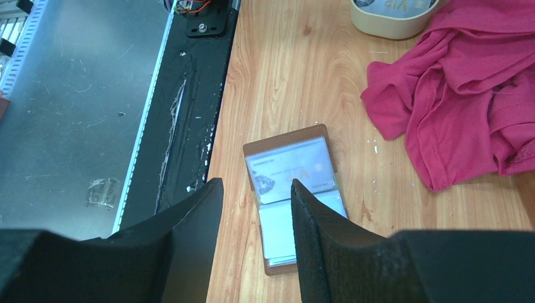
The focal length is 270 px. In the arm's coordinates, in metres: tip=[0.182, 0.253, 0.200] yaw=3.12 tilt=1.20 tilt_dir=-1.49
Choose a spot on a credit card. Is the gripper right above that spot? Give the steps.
Credit card: at (298, 161)
Where the gripper would land: (296, 214)
Offset right in the image ≈ 0.007 m
Offset up in the image ≈ 0.057 m
Image right, in the arm's axes = (cos(yaw), sin(yaw)) = (cos(3.12), sin(3.12)) = (-1.000, 0.022)
Image up, in the arm's axes = (-sin(yaw), cos(yaw)) = (-0.022, -1.000)
Move = offset right × image right + offset up × image up = 0.007 × (-1.000, 0.022) + 0.057 × (-0.022, -1.000) = (-0.008, -0.057) m
Target = tip + move = (0.182, 0.253) + (-0.008, -0.057) = (0.174, 0.196) m
Distance to move = √((-0.008)² + (-0.057)²) = 0.058 m
Lined up (within 0.02 m)? 0.058 ≥ 0.02, so no
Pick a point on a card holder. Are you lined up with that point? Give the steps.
Card holder: at (303, 137)
Where the gripper would land: (296, 214)
Offset right in the image ≈ 0.015 m
Offset up in the image ≈ 0.082 m
Image right, in the arm's axes = (cos(yaw), sin(yaw)) = (cos(3.12), sin(3.12)) = (-1.000, 0.022)
Image up, in the arm's axes = (-sin(yaw), cos(yaw)) = (-0.022, -1.000)
Move = offset right × image right + offset up × image up = 0.015 × (-1.000, 0.022) + 0.082 × (-0.022, -1.000) = (-0.017, -0.082) m
Target = tip + move = (0.182, 0.253) + (-0.017, -0.082) = (0.165, 0.171) m
Distance to move = √((-0.017)² + (-0.082)²) = 0.084 m
Lined up (within 0.02 m)? 0.084 ≥ 0.02, so no
